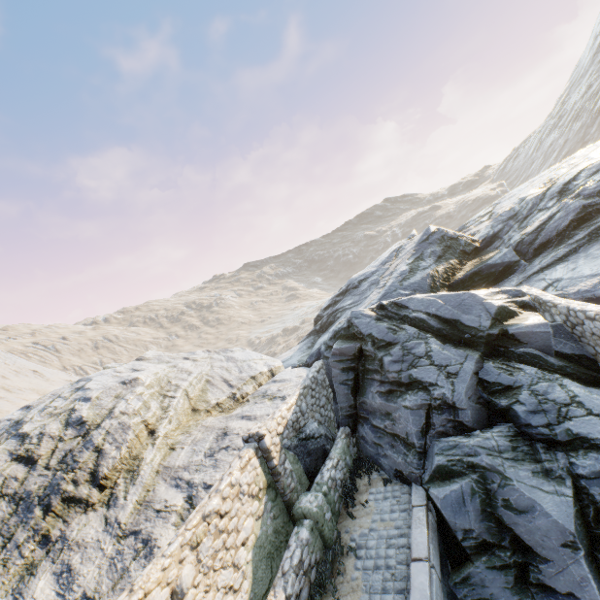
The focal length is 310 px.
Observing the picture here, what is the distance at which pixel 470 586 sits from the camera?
6563 mm

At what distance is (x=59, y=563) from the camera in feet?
24.7

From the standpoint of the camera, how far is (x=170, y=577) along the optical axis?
513cm

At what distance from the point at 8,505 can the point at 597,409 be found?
1617 cm

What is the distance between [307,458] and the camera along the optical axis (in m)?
9.74

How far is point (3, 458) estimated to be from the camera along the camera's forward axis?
10895 mm

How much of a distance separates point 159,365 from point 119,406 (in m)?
5.35

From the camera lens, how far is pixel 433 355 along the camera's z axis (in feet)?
29.6

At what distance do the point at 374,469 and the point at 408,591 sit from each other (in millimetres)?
3933

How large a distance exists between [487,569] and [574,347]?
231 inches

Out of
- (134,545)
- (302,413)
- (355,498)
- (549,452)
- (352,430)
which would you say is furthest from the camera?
(352,430)

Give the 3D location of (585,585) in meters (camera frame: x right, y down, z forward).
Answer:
(5.25, 5.27, 5.69)

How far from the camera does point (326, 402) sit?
12.7 meters

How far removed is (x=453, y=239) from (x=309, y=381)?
36.6 ft

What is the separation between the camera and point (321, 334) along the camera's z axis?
21.3 m

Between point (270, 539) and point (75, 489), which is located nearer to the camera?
point (270, 539)

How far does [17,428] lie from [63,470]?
5.32 m

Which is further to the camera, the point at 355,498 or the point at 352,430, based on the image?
the point at 352,430

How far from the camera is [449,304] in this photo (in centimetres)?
1017

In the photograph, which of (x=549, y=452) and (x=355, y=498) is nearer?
(x=549, y=452)

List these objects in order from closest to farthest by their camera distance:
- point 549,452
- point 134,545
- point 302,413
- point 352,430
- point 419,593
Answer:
point 419,593 < point 549,452 < point 134,545 < point 302,413 < point 352,430

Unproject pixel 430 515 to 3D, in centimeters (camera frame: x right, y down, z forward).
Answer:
(314, 519, 744)

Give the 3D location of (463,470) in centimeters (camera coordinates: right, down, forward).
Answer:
(381, 399, 723)
